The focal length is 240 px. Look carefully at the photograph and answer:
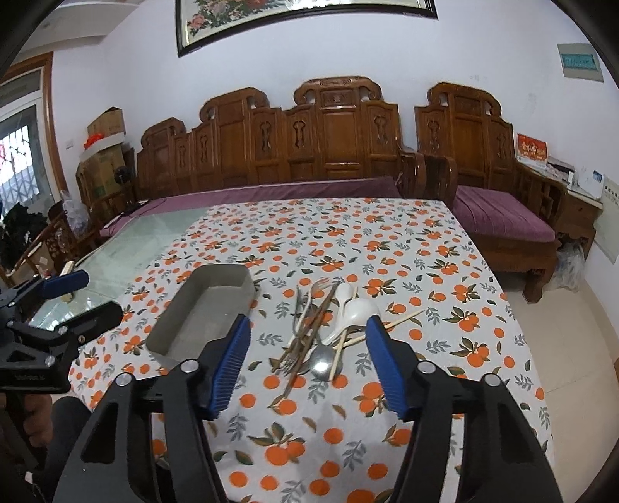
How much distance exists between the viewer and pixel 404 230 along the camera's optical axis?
569mm

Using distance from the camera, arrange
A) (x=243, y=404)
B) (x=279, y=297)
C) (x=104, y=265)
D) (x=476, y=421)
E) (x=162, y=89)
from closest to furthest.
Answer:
(x=476, y=421) < (x=243, y=404) < (x=279, y=297) < (x=104, y=265) < (x=162, y=89)

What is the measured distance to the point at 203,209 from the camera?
0.87 m

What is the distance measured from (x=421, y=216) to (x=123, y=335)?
2.620 ft

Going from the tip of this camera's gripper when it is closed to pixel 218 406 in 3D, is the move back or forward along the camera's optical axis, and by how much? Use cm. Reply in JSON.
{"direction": "back", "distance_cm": 6.1}

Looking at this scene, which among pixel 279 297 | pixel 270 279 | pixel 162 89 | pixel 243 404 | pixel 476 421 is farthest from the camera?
pixel 162 89

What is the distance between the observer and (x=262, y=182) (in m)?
1.46

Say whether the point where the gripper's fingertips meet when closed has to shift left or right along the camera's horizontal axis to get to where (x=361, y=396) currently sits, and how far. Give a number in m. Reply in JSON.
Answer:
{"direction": "right", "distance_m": 0.065}

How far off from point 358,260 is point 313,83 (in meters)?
1.26

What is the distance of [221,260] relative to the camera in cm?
54.1

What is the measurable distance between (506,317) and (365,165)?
1.18 m

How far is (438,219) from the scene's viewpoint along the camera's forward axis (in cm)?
59.9

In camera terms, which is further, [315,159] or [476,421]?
[315,159]

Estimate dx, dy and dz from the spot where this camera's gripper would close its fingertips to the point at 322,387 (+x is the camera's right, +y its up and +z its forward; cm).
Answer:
(1.7, -12.3, 14.1)

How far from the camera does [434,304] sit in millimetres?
357

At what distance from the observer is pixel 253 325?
1.216 ft

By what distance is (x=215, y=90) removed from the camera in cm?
127.1

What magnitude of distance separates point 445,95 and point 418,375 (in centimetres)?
159.2

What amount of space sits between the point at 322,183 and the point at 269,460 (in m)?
1.29

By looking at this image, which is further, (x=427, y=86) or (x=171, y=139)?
(x=171, y=139)

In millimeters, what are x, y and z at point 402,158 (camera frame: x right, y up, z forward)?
(468, 507, 1035)

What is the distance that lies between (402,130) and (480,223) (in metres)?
0.79

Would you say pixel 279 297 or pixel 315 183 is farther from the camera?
pixel 315 183

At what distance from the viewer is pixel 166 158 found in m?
1.55

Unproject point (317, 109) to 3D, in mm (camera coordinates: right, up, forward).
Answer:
(59, 910, 1225)

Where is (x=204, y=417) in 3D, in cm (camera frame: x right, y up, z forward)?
(-3.5, -5.4, 6.3)

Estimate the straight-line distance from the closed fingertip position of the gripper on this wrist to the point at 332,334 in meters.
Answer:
0.22
